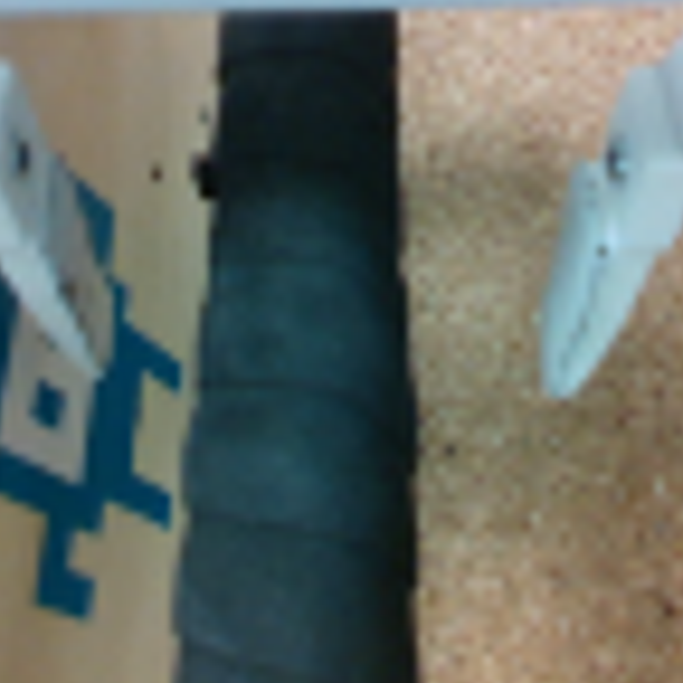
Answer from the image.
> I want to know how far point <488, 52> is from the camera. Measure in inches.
Roughly 13.1 in from the viewpoint.
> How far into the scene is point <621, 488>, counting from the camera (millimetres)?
Roughly 260 mm from the viewpoint.
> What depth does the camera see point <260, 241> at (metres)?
I'd say 0.137 m.
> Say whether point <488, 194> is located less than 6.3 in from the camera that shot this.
No.
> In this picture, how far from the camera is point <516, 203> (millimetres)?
The depth is 307 mm.
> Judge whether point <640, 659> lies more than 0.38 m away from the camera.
No.
